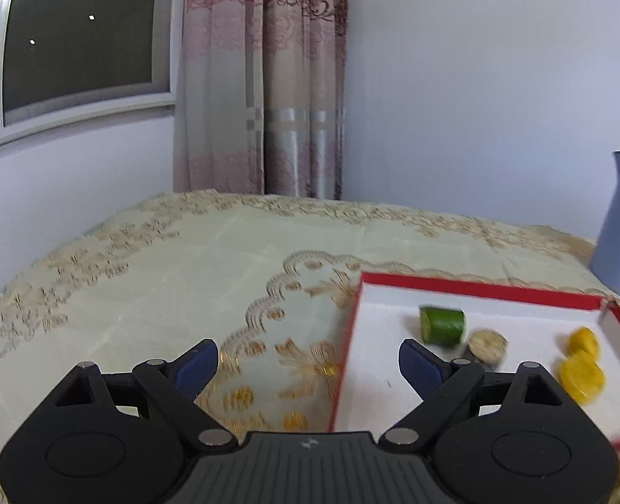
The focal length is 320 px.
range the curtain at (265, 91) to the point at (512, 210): 95 centimeters.
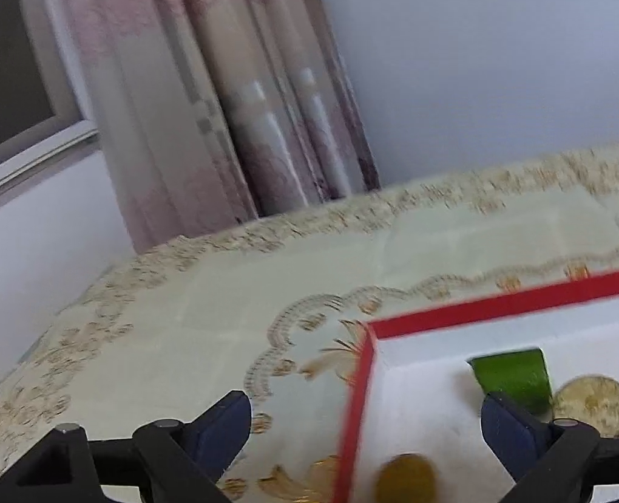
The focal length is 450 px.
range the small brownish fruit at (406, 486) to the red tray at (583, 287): 15 centimeters.
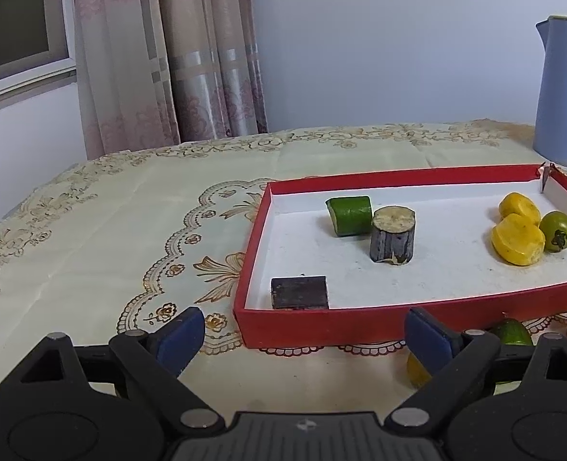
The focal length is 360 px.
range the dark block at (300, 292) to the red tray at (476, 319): 11 centimeters.
